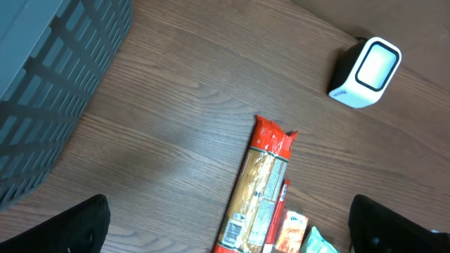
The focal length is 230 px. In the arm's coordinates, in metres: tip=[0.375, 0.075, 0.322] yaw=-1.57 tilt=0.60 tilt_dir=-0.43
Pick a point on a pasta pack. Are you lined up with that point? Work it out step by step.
Pasta pack: pixel (249, 214)
Where the gripper would land if it went straight down: (175, 158)
Gap right in the image ≈ 0.131 m
Gap up in the image ≈ -0.098 m
Image right, in the arm's axes = (cos(yaw), sin(yaw)) = (cos(-1.57), sin(-1.57)) = (0.001, -1.000)
Image up, in the arm's axes = (-sin(yaw), cos(yaw)) = (1.000, 0.001)
Move = gap right * image right + gap up * image up = 0.131 * (0.001, -1.000) + (-0.098) * (1.000, 0.001) = (-0.098, -0.131) m
Goal = tip + move = (0.375, 0.075) + (-0.098, -0.131) = (0.277, -0.056) m
Distance to move = sqrt((-0.098)^2 + (-0.131)^2) = 0.164 m
Lined up (within 0.02 m)? 0.164 >= 0.02, so no
